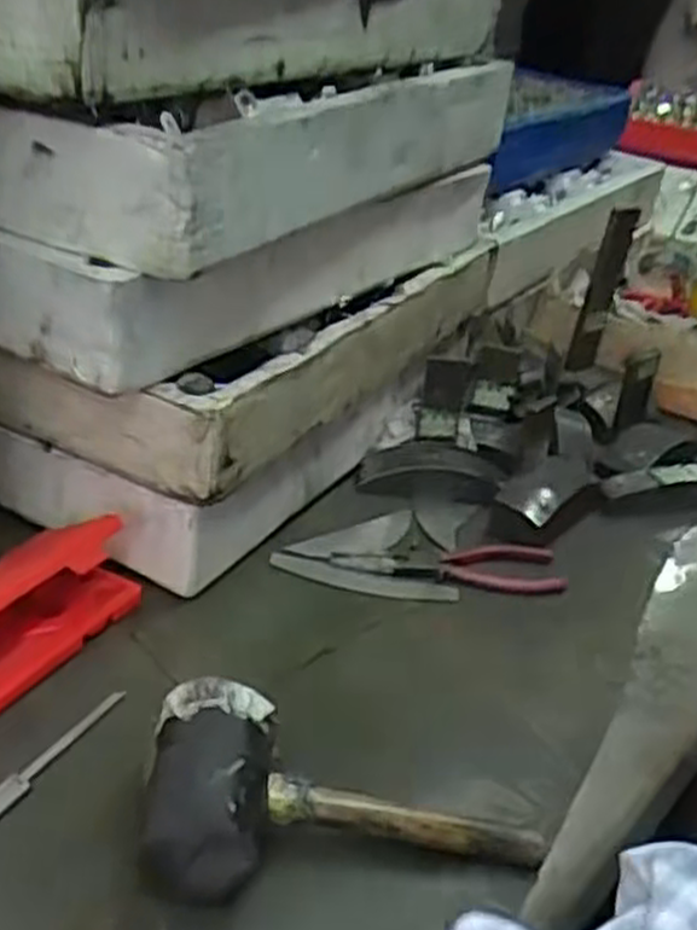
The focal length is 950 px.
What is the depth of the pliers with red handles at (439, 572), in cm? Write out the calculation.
Endpoints: (330, 560), (566, 578)
Real size ≈ 20.1 cm
Apparent size = √((566 - 330)² + (578 - 560)²) = 237 px
Distance = focal length · real size / apparent size = 950 · 20.1 / 237 = 80.6 cm
